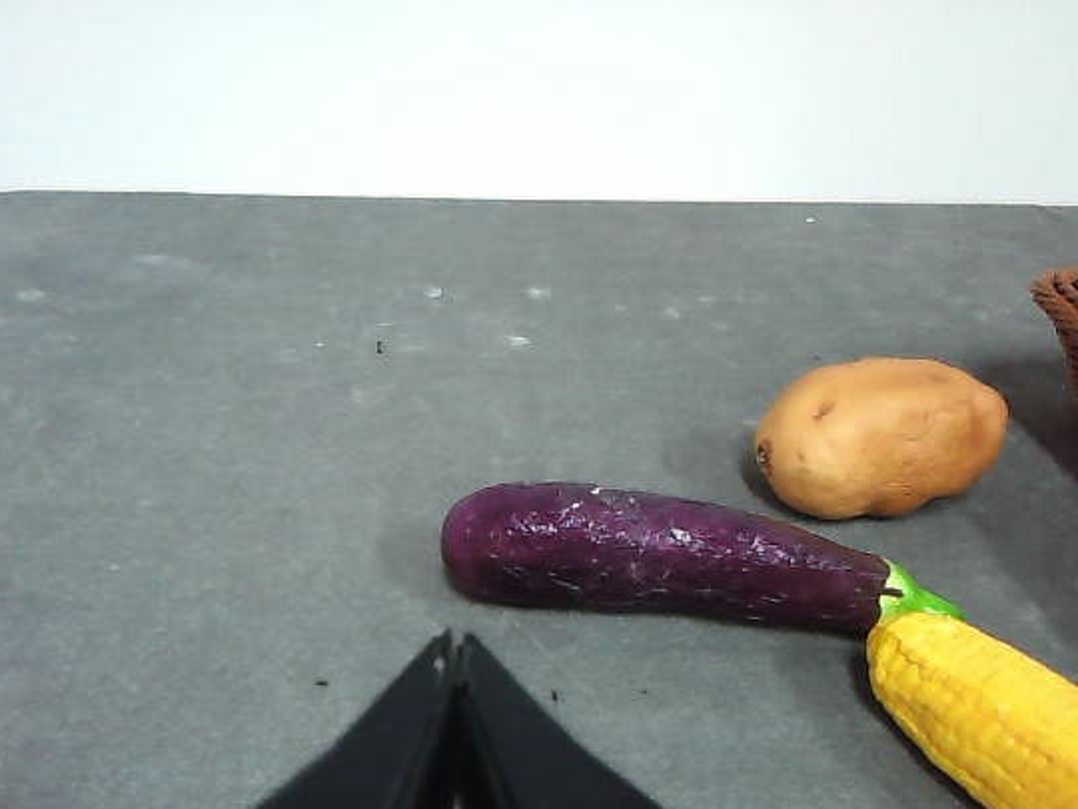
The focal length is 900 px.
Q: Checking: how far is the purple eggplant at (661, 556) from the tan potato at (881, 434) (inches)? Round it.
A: That's roughly 4 inches.
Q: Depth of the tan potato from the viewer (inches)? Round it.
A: Approximately 13 inches.
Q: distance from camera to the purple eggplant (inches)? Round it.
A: Approximately 12 inches.
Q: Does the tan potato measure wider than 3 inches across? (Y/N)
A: N
